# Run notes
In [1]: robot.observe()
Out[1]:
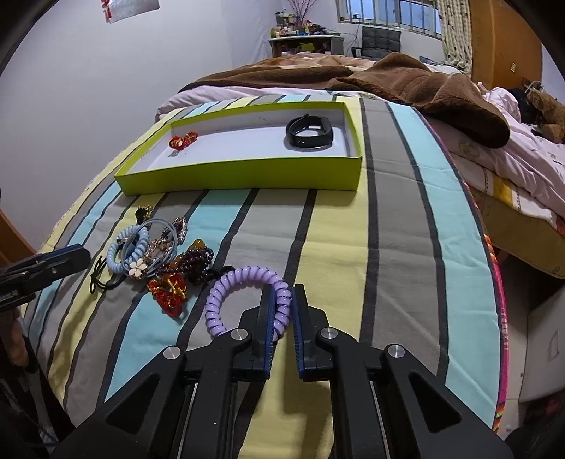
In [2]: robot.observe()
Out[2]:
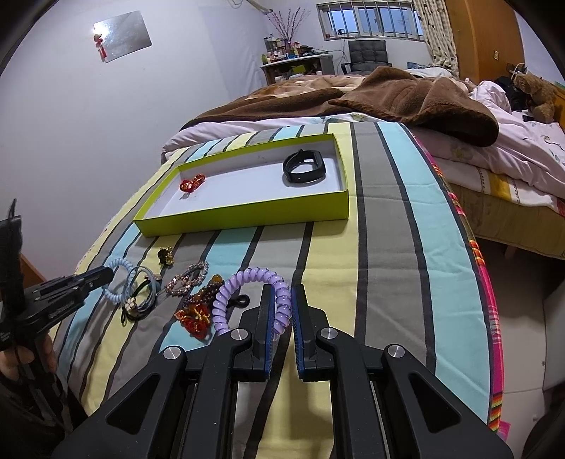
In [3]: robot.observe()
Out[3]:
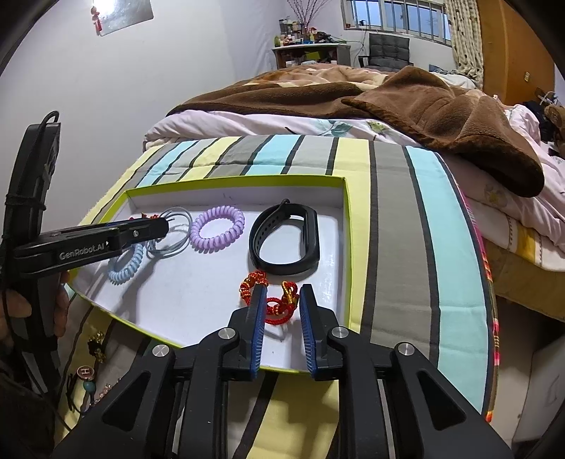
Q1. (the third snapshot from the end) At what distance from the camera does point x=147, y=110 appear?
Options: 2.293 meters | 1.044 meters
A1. 1.044 meters

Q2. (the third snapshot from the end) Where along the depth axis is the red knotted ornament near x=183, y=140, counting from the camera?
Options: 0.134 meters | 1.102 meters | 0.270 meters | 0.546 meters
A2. 0.270 meters

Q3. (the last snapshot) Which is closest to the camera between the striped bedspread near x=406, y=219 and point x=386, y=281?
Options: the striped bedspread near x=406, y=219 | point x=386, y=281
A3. point x=386, y=281

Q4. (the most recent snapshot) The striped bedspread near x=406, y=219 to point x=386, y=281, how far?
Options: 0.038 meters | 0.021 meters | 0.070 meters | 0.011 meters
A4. 0.070 meters

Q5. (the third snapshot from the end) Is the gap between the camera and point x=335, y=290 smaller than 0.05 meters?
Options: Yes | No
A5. No

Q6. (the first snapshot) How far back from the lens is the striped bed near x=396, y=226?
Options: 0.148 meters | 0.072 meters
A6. 0.148 meters

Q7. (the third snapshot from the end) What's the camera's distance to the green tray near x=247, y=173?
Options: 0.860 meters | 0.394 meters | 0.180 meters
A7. 0.180 meters

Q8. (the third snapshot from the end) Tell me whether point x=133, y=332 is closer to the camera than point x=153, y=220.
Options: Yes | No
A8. Yes

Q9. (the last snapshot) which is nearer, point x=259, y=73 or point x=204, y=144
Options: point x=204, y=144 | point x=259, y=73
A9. point x=204, y=144

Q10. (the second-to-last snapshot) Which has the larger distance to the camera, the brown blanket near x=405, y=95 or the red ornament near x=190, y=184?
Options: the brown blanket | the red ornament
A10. the brown blanket

